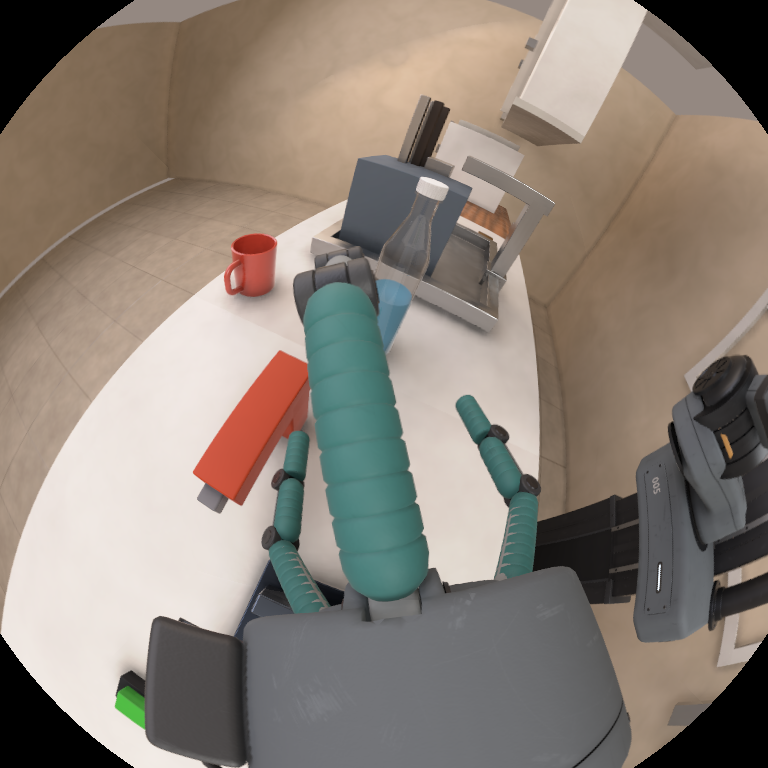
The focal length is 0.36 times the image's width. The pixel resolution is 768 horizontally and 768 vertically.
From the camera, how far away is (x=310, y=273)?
0.057 m

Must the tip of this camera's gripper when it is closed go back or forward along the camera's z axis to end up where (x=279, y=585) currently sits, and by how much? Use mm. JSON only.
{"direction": "forward", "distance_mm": 33}

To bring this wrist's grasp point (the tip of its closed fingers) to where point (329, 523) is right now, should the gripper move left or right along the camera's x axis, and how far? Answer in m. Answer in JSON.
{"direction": "left", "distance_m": 0.053}

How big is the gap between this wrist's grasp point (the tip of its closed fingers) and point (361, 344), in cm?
12.8

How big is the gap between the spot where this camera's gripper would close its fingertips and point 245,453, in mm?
125

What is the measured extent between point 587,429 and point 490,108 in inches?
111.91

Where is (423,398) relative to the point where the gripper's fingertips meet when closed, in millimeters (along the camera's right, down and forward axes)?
(67, 25, 237)

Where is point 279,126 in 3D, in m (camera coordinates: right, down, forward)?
(-1.214, -2.991, 2.041)

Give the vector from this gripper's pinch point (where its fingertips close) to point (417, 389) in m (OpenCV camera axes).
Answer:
(0.059, 0.011, 0.244)

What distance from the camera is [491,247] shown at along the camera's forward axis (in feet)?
2.509

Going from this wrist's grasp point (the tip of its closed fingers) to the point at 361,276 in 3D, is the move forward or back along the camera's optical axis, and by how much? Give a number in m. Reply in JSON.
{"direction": "back", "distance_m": 0.120}

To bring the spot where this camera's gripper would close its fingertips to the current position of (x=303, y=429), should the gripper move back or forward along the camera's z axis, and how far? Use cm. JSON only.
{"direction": "forward", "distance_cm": 15.8}

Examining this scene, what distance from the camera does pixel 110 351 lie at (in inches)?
43.51

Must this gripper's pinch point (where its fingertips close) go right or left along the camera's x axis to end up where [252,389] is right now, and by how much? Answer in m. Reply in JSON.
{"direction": "left", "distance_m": 0.114}

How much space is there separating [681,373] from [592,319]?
1.148m

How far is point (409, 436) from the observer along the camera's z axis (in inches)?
14.59

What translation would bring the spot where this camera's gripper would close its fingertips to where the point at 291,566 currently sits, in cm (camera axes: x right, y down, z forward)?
(-3.6, 8.9, -7.0)

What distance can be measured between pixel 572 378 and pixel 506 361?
1906mm

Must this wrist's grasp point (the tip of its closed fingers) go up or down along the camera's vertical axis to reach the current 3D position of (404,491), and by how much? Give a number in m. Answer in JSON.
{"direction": "down", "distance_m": 0.020}

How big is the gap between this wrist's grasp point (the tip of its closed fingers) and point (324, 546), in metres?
0.209
